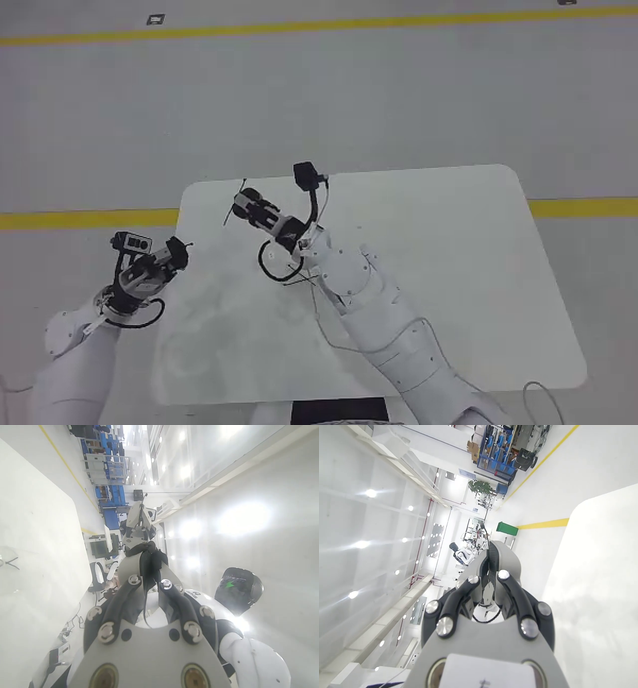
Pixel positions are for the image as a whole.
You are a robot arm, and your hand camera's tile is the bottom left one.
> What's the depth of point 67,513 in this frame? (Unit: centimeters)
About 62.8 centimeters.
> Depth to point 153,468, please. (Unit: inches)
215.0 inches.
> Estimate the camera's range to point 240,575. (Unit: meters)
0.576 meters from the camera.
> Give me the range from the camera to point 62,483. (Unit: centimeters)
226.3 centimeters.
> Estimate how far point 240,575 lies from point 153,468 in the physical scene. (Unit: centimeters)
That's roughly 655.7 centimeters.
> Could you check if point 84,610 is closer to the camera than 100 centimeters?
No
